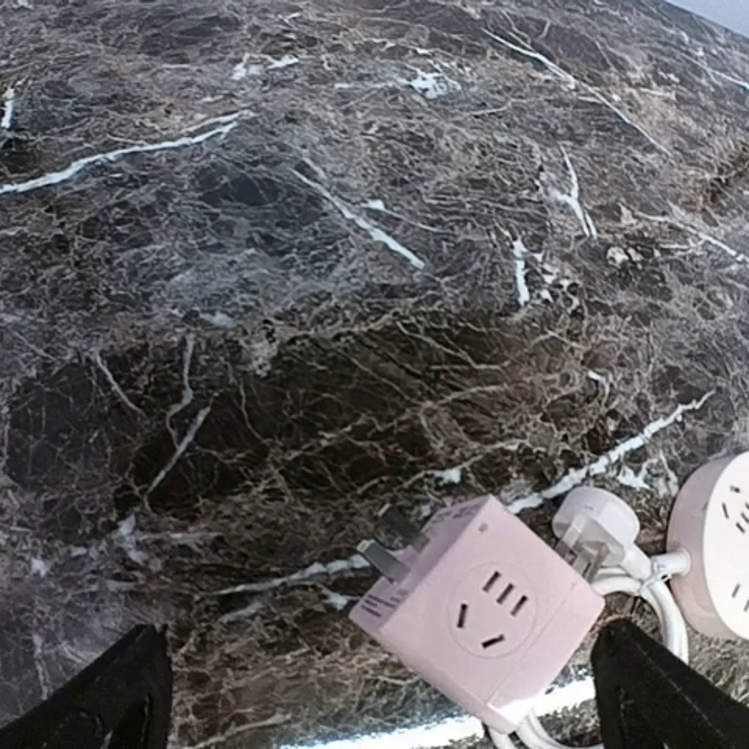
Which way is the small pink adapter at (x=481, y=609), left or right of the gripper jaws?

right

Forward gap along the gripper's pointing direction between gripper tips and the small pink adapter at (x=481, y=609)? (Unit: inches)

1.9 in

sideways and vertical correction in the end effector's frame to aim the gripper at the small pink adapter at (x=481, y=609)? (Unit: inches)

1.2 in right and 1.6 in down

